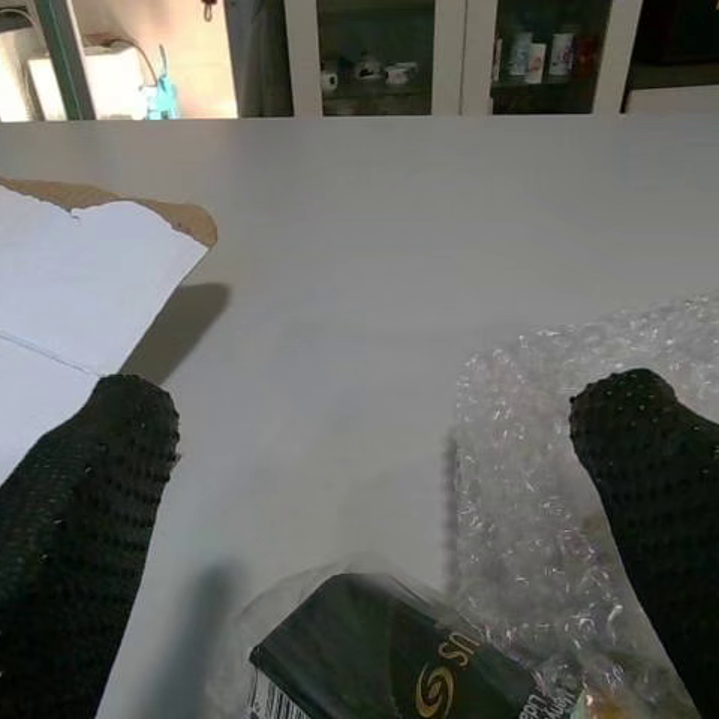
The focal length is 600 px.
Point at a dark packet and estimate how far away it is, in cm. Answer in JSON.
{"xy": [382, 676], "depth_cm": 9.5}
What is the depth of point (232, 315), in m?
0.257
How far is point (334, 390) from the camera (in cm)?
20.8
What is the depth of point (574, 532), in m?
0.114
